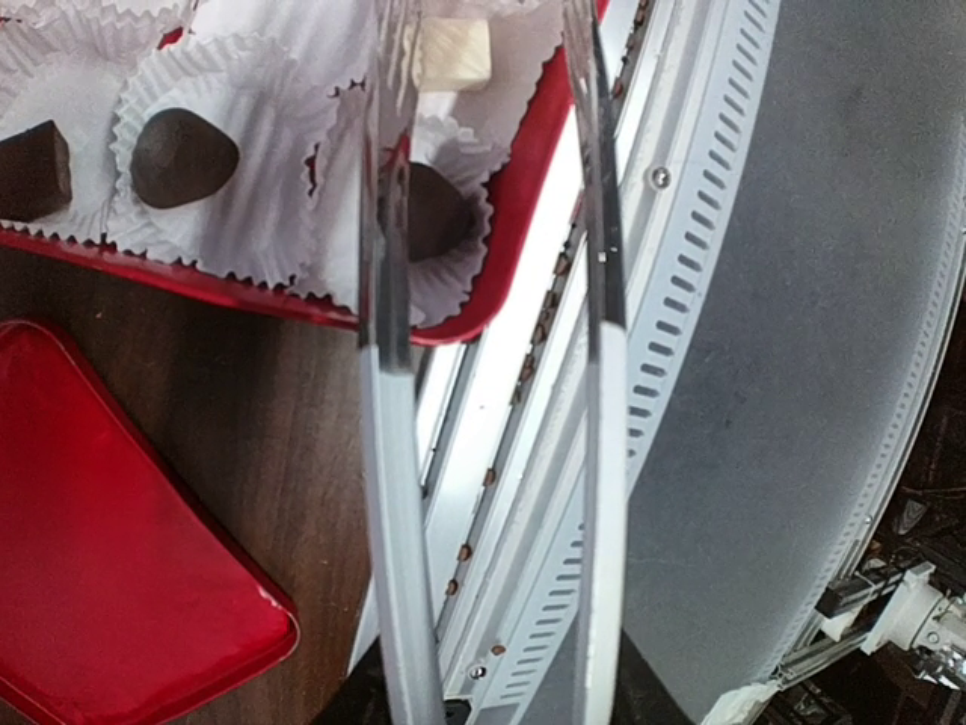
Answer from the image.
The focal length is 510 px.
Question: One statement says the red lid is right of the image centre; another says it is left. Which should be accepted, the first or the second?
Answer: The second

Question: The red lid would vanish from the frame earliest under a pan in which direction, left or right?
Answer: Right

